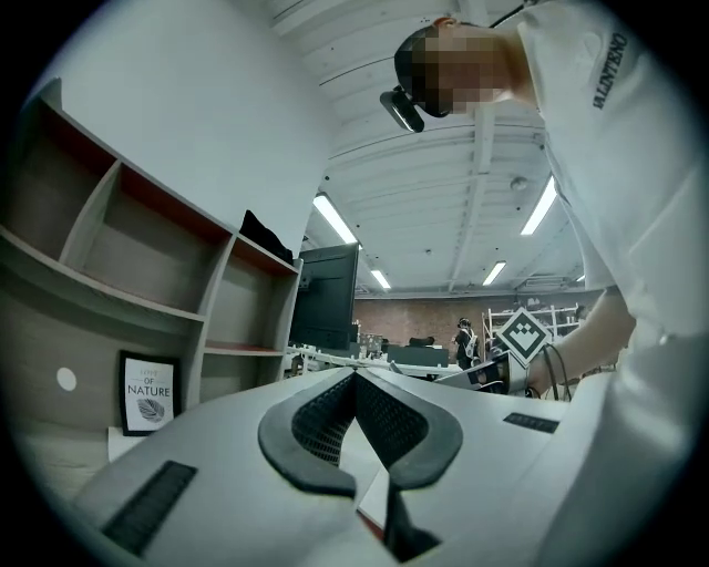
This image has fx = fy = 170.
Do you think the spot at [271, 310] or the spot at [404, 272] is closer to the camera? That would be the spot at [271, 310].
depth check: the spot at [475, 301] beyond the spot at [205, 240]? Yes
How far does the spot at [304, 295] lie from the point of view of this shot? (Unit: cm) About 114.4cm.
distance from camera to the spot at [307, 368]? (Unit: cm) Depth: 269.5cm.
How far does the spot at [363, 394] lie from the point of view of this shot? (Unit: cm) Somewhere near 9.3cm.
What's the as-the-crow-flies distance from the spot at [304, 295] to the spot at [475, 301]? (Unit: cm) 513.0cm
